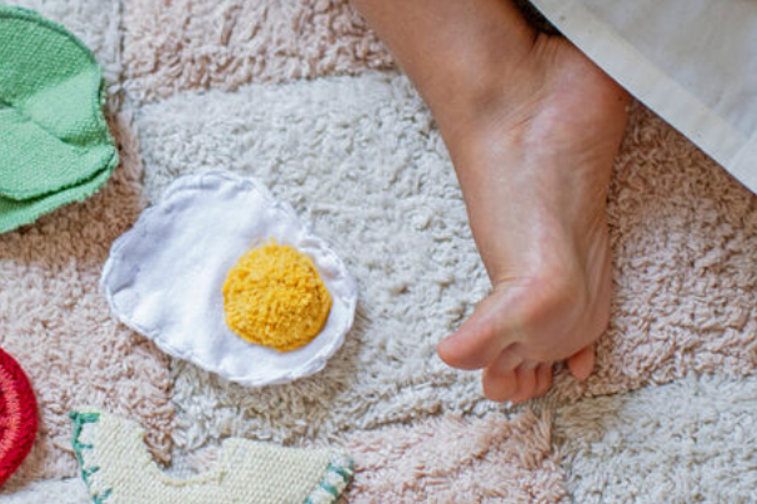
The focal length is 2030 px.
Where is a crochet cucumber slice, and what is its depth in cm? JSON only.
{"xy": [207, 494], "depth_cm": 75.6}
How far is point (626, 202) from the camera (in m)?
0.79
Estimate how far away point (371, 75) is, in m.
0.82
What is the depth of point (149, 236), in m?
0.80
